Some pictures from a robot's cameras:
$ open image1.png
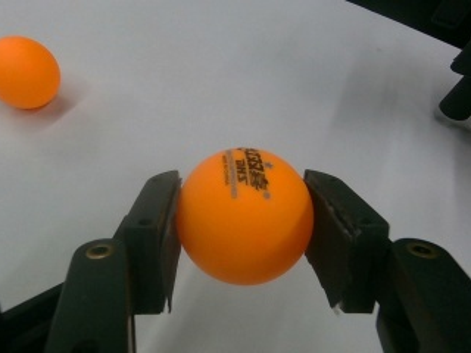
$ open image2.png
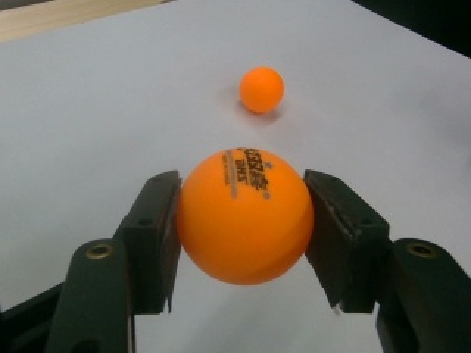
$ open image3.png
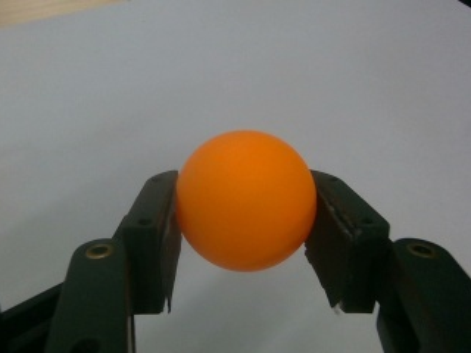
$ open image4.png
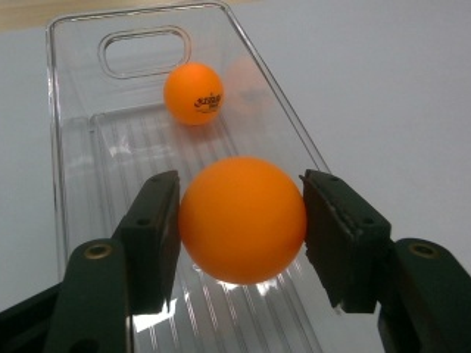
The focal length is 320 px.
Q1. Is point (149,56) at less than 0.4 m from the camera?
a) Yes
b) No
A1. a

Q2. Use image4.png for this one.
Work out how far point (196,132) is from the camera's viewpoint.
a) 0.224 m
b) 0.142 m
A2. a

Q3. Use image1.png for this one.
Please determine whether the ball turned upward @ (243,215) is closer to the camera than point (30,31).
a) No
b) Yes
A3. b

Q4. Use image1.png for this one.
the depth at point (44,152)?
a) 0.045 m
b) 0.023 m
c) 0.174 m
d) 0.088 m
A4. c

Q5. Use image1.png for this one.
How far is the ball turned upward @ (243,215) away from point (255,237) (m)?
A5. 0.005 m.

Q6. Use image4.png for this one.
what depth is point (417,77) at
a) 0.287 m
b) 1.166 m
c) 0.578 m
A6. a

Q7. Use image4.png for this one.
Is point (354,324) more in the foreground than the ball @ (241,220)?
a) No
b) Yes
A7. a

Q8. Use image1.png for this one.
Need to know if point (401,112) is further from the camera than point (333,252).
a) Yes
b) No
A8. a

